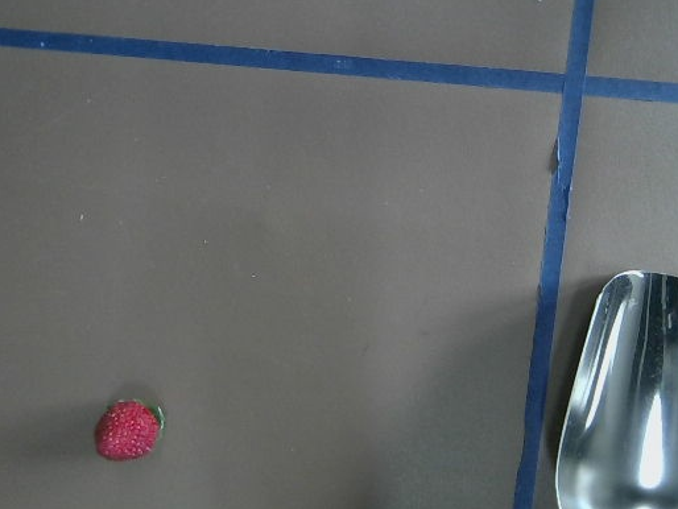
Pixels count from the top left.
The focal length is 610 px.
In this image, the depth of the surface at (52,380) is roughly thirty-five centimetres.
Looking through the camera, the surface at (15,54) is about thirty-four centimetres away.
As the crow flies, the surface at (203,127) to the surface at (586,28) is twenty-one centimetres.
